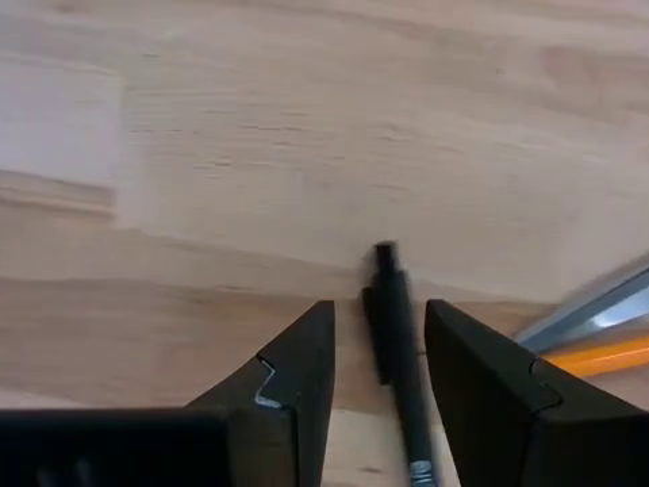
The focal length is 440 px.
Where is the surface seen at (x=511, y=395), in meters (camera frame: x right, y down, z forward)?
(0.027, 0.022, 0.061)

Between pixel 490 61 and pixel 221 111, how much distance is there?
3.13 inches

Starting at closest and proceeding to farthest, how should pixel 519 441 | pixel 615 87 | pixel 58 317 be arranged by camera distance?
pixel 519 441, pixel 615 87, pixel 58 317

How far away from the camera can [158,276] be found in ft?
0.470

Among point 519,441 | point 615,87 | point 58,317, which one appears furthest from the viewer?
point 58,317

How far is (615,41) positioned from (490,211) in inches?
2.28

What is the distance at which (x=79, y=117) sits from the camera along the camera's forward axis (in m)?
0.137

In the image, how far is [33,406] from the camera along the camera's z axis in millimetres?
156

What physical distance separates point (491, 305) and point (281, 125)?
0.277ft

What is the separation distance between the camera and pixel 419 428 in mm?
132

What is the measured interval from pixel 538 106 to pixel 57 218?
0.496ft

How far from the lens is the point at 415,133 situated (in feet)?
0.419

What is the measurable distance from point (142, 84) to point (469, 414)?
0.125 metres

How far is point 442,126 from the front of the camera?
0.415 ft

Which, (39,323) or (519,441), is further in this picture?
(39,323)

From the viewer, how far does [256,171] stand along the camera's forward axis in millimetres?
134

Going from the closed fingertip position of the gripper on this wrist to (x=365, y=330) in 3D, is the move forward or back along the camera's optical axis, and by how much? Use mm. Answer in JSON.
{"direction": "forward", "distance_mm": 29}

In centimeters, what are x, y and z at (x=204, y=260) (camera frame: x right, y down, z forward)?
(-3.8, 0.5, 14.1)

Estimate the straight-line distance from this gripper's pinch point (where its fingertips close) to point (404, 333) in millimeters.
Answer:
21

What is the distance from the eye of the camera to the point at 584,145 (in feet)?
0.404

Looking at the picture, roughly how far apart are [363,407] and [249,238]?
0.218ft

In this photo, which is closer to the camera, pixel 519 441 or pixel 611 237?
pixel 519 441

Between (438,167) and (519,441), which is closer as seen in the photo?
(519,441)

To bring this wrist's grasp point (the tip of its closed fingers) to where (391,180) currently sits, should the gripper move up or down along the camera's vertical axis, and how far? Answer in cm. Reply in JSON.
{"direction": "up", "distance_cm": 3.9}

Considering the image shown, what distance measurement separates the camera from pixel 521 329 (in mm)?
134

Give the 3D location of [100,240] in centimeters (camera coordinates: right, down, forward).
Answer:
(-7.1, -0.1, 14.3)

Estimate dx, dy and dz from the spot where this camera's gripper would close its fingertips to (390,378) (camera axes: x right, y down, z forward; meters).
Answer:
(0.004, 0.021, 0.024)
